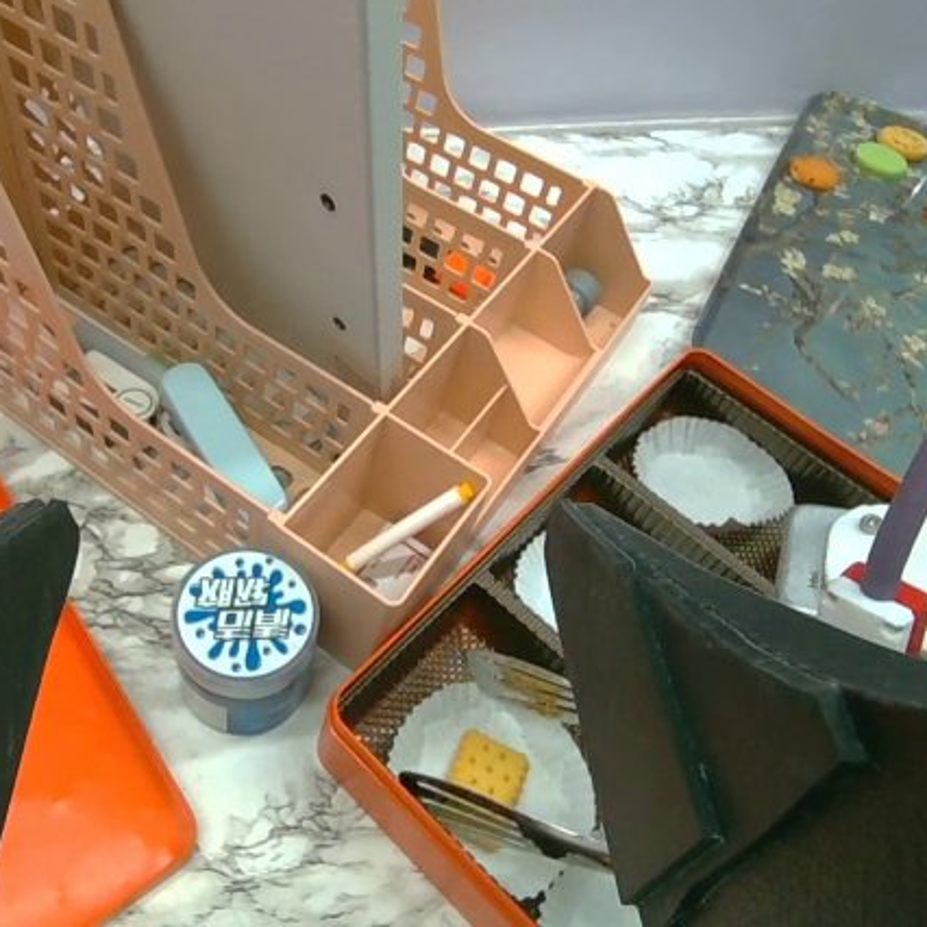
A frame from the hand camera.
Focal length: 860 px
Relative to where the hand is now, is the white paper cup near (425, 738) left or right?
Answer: For the white paper cup near (425, 738), it's right.
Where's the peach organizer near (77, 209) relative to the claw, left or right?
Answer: The peach organizer near (77, 209)? left.
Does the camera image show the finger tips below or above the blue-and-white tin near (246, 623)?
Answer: The finger tips appear above the blue-and-white tin near (246, 623) in the camera image.
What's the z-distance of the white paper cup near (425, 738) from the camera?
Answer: The camera is 40.1 cm from the white paper cup near (425, 738).
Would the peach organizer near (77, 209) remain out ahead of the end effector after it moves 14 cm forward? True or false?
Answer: True.
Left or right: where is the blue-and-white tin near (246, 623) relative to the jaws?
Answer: Easy: left.
